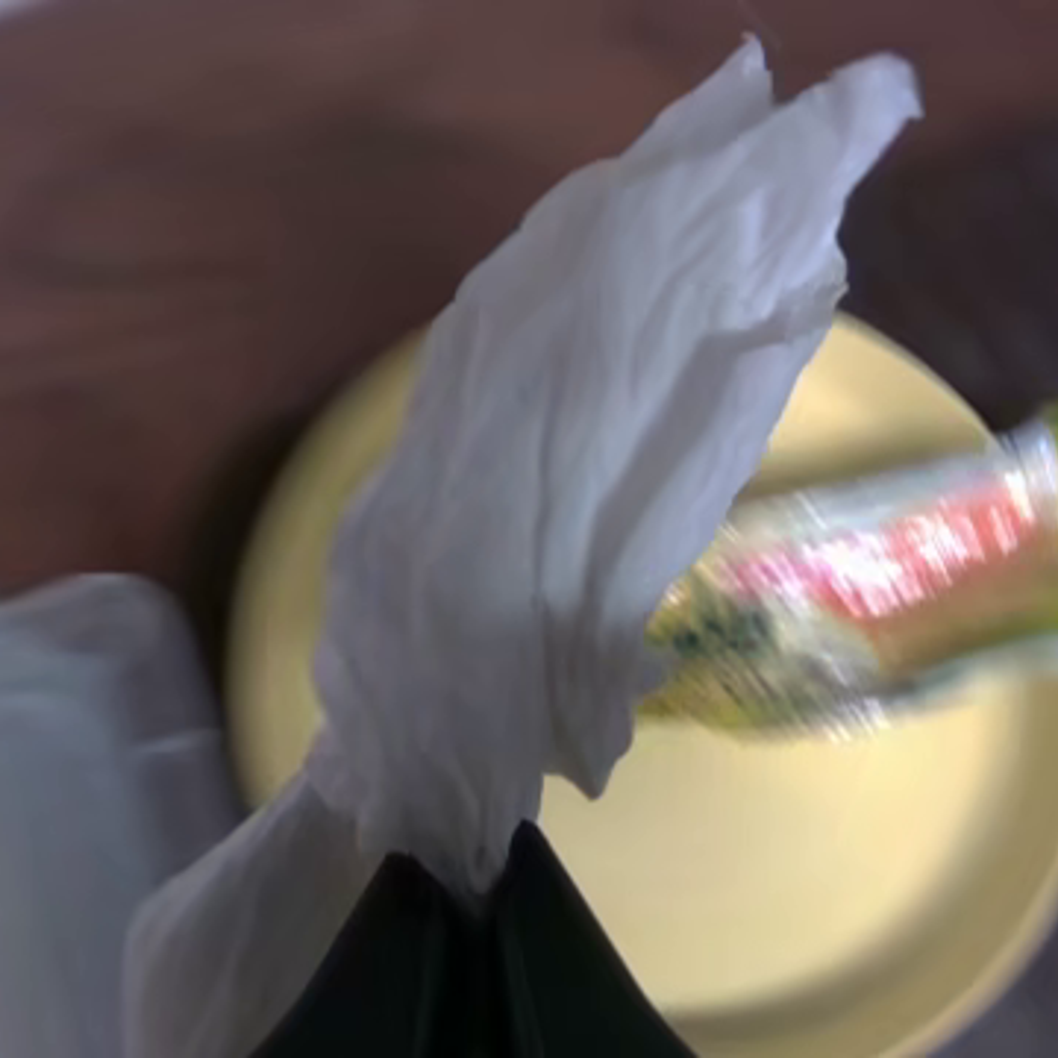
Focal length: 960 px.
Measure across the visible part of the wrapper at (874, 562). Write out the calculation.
True size ~ 5.4 cm
Edges: (856, 479), (906, 706)
Apparent size = sqrt((906 - 856)**2 + (706 - 479)**2) = 232 px
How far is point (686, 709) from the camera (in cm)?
20.4
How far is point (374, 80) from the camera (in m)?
0.293
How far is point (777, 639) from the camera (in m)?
0.195
